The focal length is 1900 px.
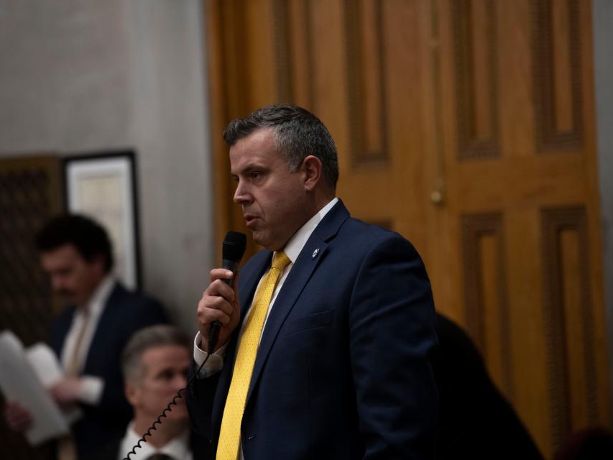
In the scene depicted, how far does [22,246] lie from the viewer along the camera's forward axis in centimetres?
1003

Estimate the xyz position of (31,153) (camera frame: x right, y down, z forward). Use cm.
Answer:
(-144, -40, 997)

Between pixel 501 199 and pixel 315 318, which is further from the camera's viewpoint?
pixel 501 199

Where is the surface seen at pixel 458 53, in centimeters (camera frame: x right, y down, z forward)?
(65, -75, 812)

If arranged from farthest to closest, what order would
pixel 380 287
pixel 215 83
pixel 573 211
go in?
pixel 215 83 > pixel 573 211 > pixel 380 287

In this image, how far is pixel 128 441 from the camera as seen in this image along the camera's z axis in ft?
21.9

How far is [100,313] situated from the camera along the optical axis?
868 cm

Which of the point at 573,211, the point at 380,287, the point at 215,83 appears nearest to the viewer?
the point at 380,287

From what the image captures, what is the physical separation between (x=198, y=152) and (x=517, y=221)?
6.44 feet

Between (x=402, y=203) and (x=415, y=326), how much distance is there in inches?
178

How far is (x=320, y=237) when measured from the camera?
4293 mm

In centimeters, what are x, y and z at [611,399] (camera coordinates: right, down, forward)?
(116, 64, 722)

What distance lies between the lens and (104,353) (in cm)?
838

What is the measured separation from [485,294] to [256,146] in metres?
3.95

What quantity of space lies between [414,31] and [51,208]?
2434 mm

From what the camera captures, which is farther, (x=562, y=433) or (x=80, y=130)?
(x=80, y=130)

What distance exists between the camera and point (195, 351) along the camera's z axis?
4.47 metres

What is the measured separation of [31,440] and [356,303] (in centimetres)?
454

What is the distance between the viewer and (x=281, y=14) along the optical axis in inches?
359

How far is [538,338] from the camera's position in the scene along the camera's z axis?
7.78 m

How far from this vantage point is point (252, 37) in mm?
9321

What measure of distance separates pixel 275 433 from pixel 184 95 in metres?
5.40
